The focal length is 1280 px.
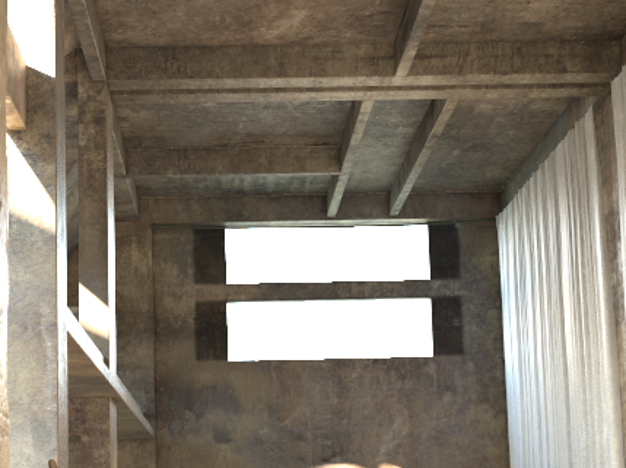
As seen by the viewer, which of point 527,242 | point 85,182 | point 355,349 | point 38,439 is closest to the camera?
point 38,439

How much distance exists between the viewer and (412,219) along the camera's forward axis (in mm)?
29709

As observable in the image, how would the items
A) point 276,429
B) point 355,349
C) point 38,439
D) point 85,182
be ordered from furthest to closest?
point 355,349
point 276,429
point 85,182
point 38,439

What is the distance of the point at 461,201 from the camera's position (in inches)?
1174

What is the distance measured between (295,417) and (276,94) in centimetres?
987

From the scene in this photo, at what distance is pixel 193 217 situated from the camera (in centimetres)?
2932

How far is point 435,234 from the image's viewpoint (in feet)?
98.2

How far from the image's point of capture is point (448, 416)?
29.0m

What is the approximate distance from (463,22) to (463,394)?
1139 cm

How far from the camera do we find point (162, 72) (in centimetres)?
2043

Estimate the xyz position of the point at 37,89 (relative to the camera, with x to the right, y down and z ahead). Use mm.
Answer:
(-2687, -1393, 12635)

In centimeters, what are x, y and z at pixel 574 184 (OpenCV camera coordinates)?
(457, -84, 2291)

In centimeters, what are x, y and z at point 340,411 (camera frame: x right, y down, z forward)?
(63, 403, 2885)

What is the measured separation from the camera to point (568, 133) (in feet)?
76.7

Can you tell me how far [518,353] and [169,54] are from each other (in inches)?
422

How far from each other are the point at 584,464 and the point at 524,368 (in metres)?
4.56

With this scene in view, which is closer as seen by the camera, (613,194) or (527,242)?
(613,194)

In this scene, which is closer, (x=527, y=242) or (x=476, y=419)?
(x=527, y=242)

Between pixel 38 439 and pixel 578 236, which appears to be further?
pixel 578 236

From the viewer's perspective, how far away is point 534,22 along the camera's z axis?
20.2 m

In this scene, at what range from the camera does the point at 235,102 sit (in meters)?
23.3

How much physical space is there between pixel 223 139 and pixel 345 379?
681 cm

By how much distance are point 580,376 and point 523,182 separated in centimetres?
635
